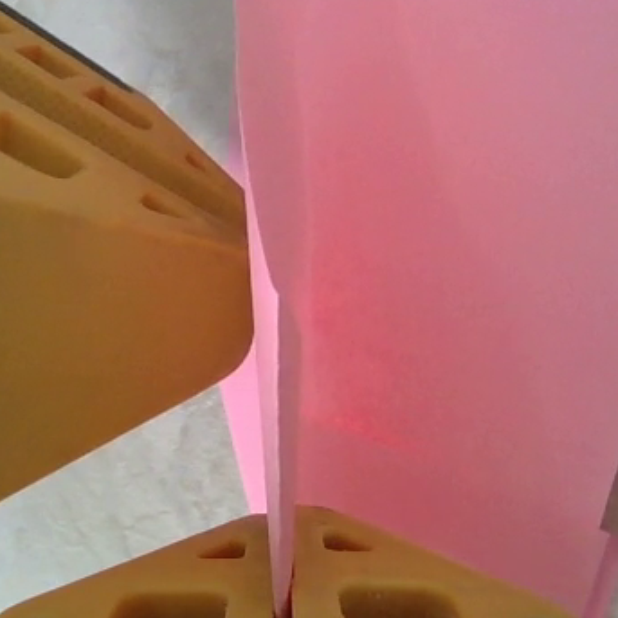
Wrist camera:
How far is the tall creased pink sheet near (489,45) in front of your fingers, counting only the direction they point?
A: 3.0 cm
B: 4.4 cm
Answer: B: 4.4 cm
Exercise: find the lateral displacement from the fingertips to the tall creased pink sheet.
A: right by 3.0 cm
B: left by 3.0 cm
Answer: A: right by 3.0 cm
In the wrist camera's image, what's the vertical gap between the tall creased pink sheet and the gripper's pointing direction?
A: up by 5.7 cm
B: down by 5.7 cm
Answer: A: up by 5.7 cm
